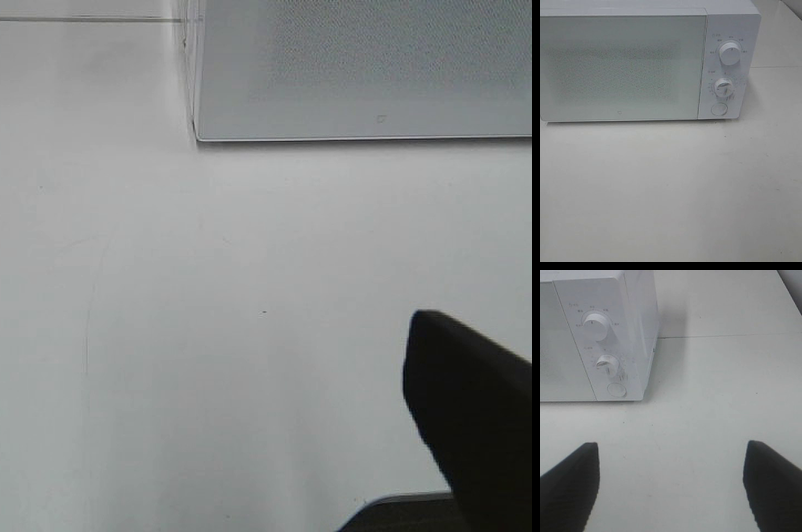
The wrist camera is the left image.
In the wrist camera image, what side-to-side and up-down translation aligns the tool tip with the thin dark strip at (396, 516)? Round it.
I'd say 0.12 meters right and 0.19 meters down.
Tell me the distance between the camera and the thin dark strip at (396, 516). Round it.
The thin dark strip at (396, 516) sits about 0.32 meters away.
